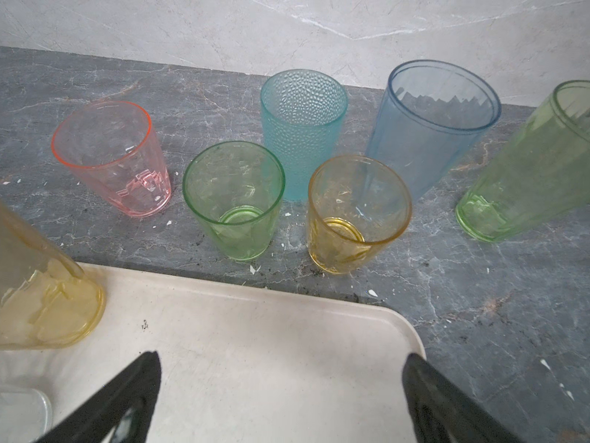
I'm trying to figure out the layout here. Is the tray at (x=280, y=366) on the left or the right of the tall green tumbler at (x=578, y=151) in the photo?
left
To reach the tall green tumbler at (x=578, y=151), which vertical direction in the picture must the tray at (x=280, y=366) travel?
up
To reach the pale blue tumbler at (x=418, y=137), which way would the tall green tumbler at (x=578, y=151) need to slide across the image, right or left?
left
